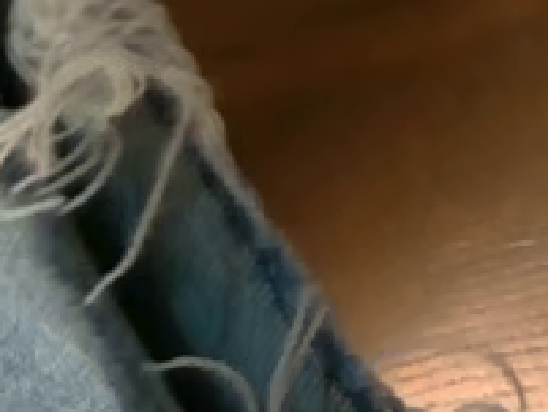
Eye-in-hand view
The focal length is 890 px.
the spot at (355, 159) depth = 274 mm
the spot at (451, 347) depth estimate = 269 mm
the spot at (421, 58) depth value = 262 mm
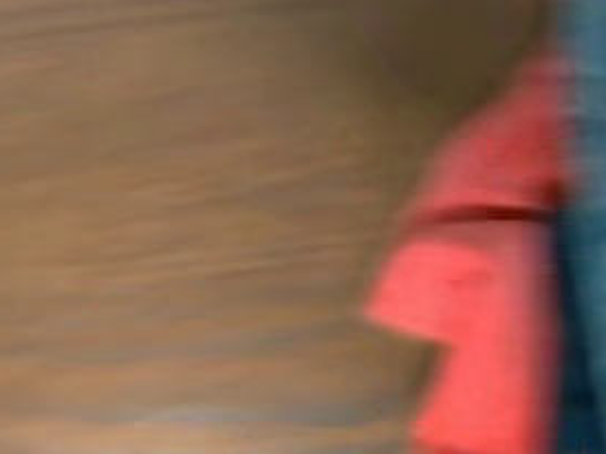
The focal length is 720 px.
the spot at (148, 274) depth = 297 mm
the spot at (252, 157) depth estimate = 303 mm
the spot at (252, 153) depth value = 304 mm
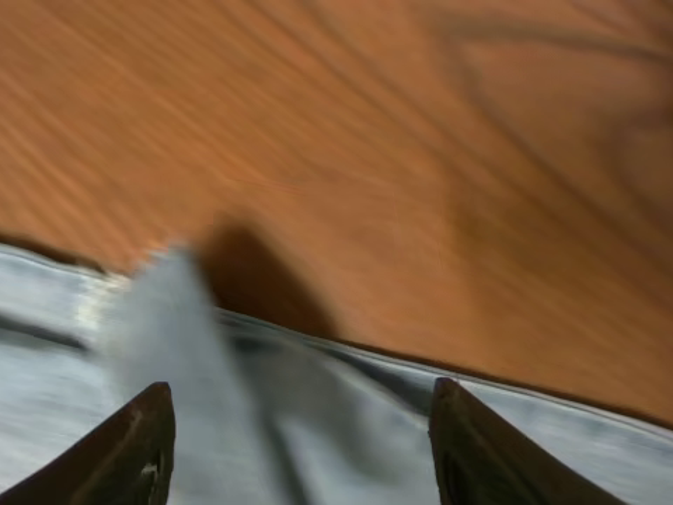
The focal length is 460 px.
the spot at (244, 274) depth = 238 mm
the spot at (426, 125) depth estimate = 234 mm
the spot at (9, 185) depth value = 258 mm
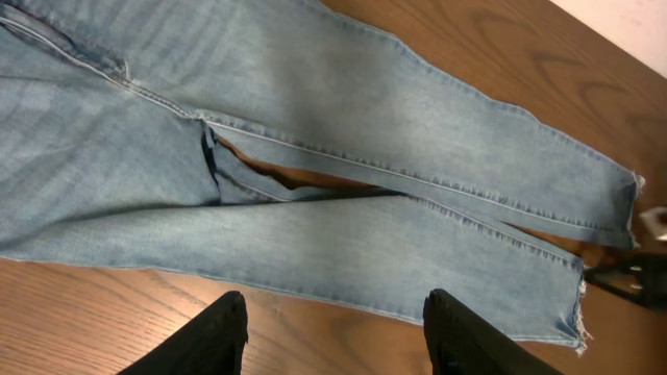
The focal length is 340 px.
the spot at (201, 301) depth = 372 mm
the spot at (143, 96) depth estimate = 372 mm
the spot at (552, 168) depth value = 494 mm
